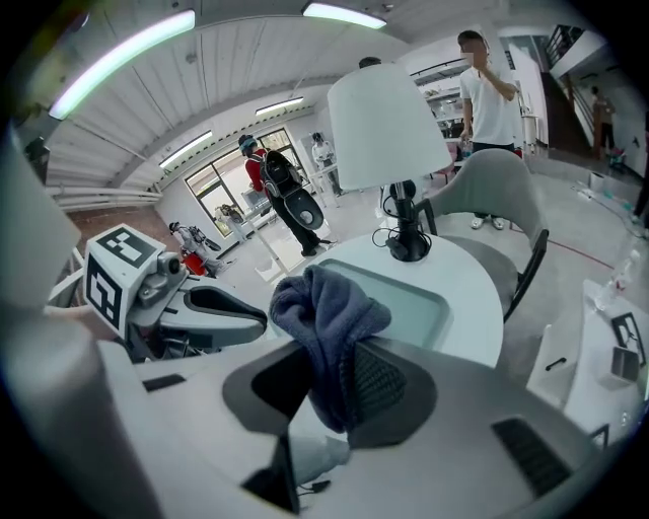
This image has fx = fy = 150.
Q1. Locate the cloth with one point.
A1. (322,310)

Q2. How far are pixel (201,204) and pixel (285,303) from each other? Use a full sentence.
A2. The estimated distance from pixel (285,303) to pixel (201,204) is 4997mm.

